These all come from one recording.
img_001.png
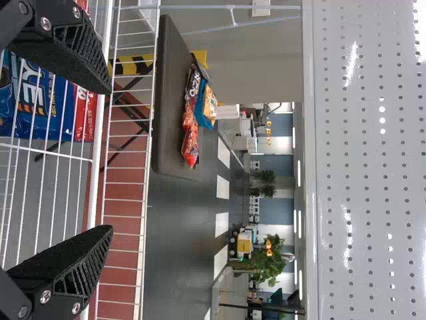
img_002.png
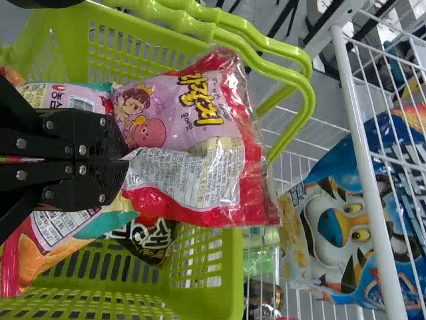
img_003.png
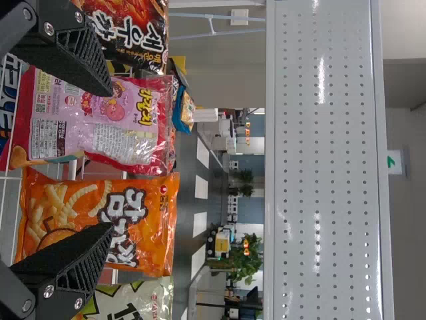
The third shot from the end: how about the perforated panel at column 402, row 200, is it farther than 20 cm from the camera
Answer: Yes
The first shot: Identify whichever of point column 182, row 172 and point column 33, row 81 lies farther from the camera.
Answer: The more distant is point column 182, row 172.
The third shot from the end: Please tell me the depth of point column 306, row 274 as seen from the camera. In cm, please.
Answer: It's roughly 35.7 cm from the lens.
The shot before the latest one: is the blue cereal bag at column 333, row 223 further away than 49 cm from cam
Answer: No
